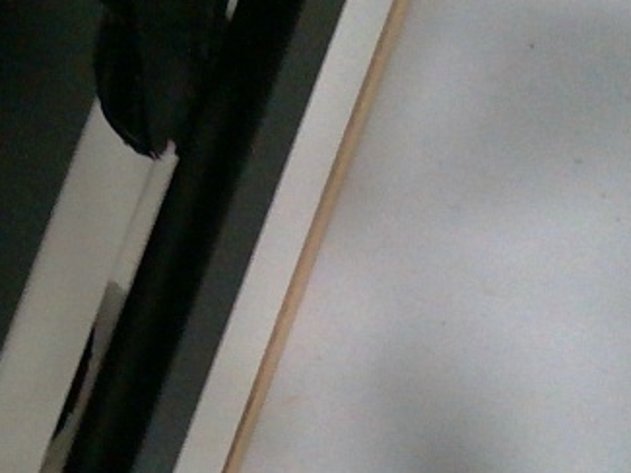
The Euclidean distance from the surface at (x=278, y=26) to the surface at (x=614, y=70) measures 7.0 in.
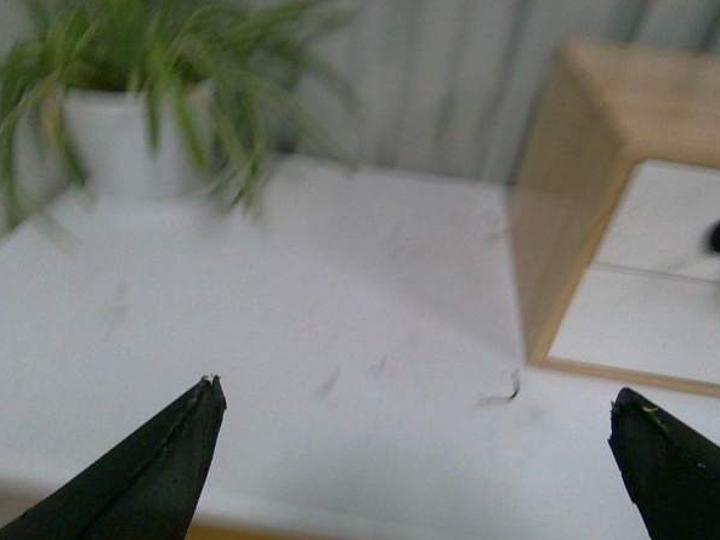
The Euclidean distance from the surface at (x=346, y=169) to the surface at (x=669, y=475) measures 24.5 in.
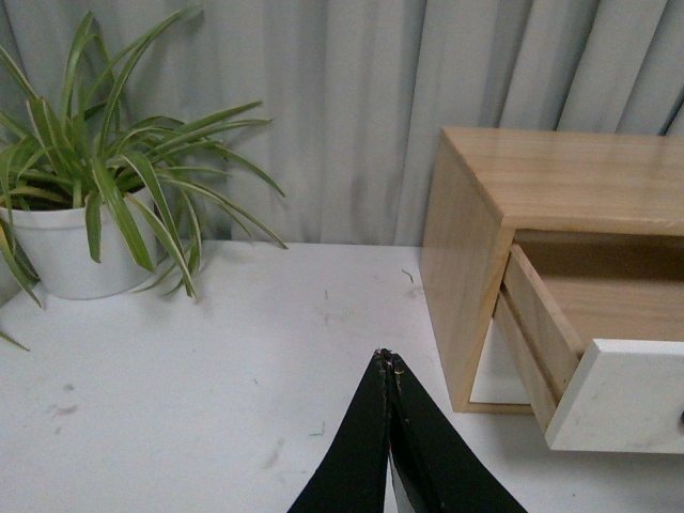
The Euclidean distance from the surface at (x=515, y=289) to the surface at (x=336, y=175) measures 14.6 in.
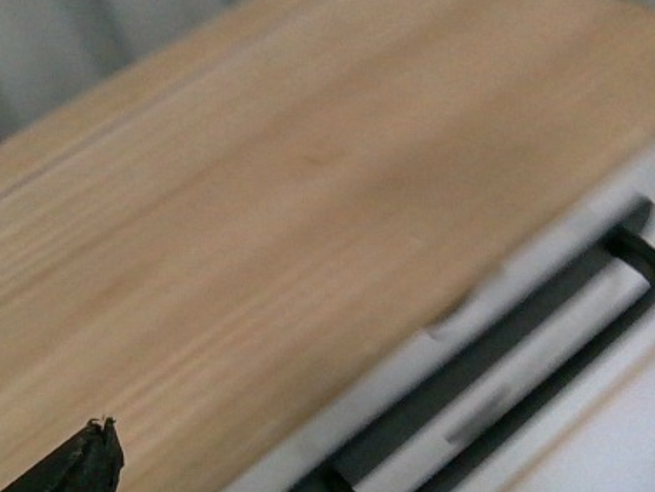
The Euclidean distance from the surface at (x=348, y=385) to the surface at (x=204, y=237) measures 3.7 in.
